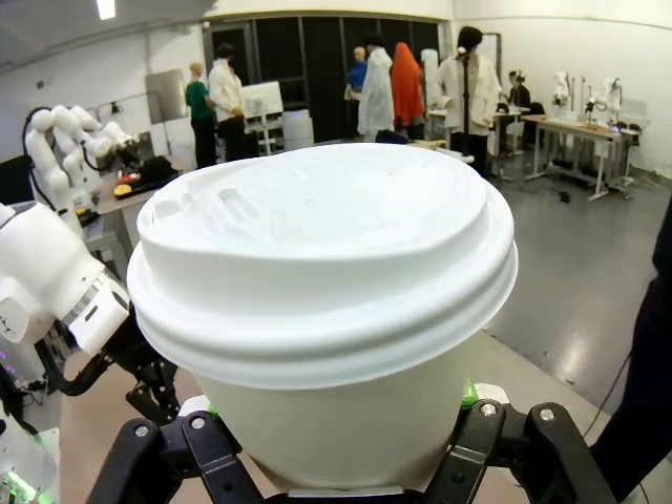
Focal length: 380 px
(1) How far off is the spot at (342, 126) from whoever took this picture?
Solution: 690.5 centimetres.
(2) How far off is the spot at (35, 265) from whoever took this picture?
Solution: 31.4 centimetres.
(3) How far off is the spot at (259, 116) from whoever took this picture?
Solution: 485.1 centimetres.
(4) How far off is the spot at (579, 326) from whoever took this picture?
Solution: 193.7 centimetres.
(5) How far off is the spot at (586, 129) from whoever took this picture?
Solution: 343.8 centimetres.
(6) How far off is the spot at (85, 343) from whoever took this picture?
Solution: 32.0 centimetres.
